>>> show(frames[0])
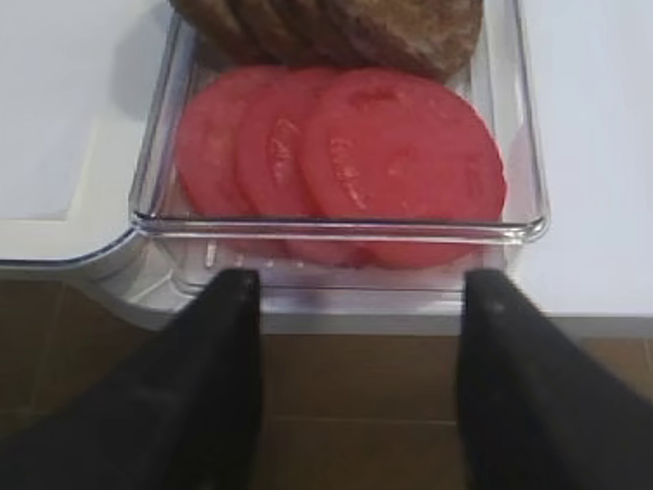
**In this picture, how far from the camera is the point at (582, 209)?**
32.4 cm

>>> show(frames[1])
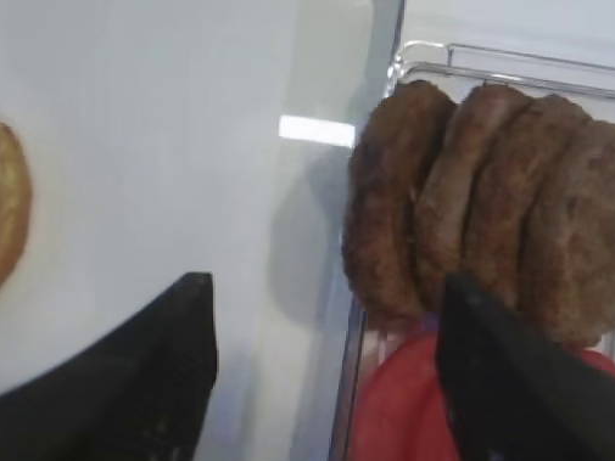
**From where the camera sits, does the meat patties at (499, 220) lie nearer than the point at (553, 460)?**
No

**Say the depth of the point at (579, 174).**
19.4 cm

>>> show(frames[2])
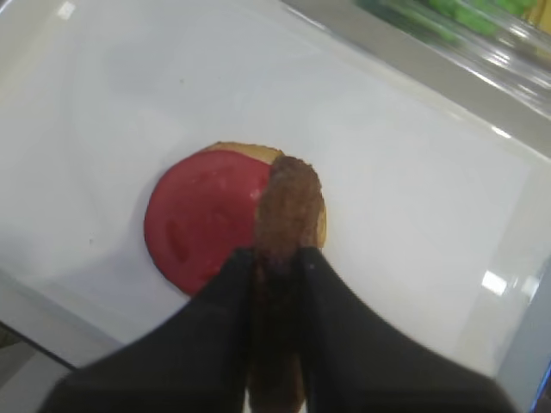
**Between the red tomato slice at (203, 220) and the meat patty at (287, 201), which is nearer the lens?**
The meat patty

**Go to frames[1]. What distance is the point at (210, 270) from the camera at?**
25.8 cm

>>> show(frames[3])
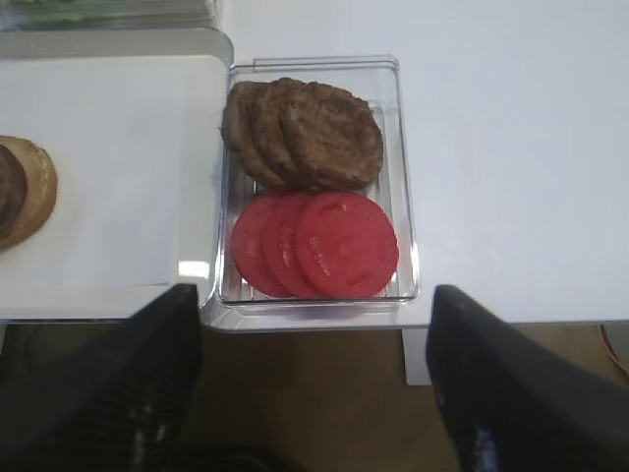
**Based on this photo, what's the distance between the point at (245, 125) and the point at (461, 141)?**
18.2 cm

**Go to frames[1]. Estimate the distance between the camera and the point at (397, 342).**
23.2 cm

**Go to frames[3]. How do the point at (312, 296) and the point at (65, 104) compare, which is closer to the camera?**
The point at (312, 296)

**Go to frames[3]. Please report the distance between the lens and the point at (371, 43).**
43.9 cm

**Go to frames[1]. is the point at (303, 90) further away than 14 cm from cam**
Yes

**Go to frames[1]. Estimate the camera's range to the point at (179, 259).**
25.8 cm

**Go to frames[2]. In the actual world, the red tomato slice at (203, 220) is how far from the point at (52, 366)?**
11.3 cm

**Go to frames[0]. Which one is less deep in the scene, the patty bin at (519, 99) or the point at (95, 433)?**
The point at (95, 433)

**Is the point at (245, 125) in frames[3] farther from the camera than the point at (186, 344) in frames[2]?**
Yes

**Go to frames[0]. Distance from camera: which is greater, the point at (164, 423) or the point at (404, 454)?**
The point at (404, 454)

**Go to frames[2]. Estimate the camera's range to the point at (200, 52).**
26.4 cm

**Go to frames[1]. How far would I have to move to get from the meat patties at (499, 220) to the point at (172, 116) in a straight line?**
14.9 cm

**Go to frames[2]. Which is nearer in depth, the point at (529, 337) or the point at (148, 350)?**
The point at (148, 350)

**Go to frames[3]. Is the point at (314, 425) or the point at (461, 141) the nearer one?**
The point at (461, 141)

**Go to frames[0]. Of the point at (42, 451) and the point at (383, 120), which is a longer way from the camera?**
The point at (383, 120)

